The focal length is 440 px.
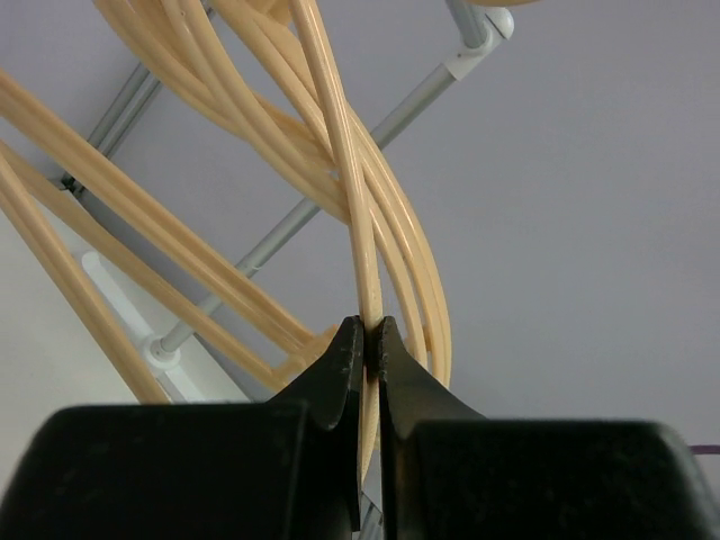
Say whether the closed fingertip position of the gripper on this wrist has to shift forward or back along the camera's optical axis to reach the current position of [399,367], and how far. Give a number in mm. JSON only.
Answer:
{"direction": "back", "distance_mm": 52}

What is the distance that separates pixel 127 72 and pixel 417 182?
454 millimetres

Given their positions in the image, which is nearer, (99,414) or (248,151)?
(99,414)

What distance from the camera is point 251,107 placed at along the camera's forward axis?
116 millimetres

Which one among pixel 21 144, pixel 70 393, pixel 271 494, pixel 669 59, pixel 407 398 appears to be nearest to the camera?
pixel 271 494

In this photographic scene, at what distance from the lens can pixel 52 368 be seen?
1.738ft

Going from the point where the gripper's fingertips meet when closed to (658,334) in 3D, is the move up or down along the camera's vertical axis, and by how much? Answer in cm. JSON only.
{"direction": "down", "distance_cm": 6.4}

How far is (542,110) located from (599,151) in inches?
3.29

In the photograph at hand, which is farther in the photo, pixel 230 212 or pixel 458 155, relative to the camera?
pixel 230 212

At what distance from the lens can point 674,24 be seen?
1.558ft

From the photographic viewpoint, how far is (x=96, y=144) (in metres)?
0.71

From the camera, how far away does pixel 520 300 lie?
607mm

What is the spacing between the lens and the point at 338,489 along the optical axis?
0.06 m

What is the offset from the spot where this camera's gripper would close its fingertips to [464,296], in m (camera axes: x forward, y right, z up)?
(0.480, 0.140, -0.017)

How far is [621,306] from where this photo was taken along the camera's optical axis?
569mm

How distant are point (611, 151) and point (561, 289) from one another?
0.18 metres

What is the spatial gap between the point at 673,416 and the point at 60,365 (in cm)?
80.3

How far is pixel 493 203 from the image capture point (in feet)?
1.91

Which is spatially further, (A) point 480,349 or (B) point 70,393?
(A) point 480,349

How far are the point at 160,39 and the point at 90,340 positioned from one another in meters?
0.58

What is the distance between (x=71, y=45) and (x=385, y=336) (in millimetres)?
618

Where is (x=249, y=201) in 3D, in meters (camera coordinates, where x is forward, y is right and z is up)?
(0.679, -0.180, 0.107)

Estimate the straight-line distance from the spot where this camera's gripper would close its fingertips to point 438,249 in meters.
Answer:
0.48

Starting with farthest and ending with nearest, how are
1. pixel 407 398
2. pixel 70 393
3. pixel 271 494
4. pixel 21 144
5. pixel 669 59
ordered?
pixel 21 144
pixel 70 393
pixel 669 59
pixel 407 398
pixel 271 494

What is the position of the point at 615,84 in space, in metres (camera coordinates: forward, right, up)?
(0.505, 0.290, 0.216)

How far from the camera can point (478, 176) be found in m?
0.58

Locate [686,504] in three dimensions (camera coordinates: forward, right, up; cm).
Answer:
(2.9, 2.2, -1.6)
